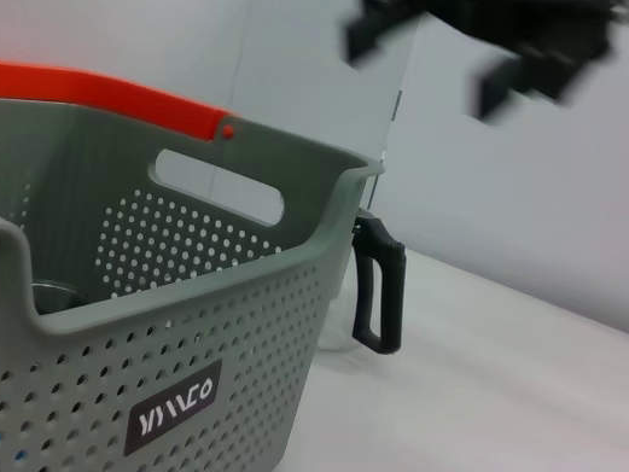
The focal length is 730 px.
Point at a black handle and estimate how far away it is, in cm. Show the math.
Location: (372, 243)
Edges: (379, 219), (379, 353)
Size in pixels = 353 − 219 = 134 px
Physical size ≈ 11.0 cm
Depth = focal length × physical size / size in pixels = 730 × 11.0 / 134 = 59.9 cm
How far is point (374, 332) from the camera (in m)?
0.66
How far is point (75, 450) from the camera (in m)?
0.25
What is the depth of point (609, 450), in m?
0.57
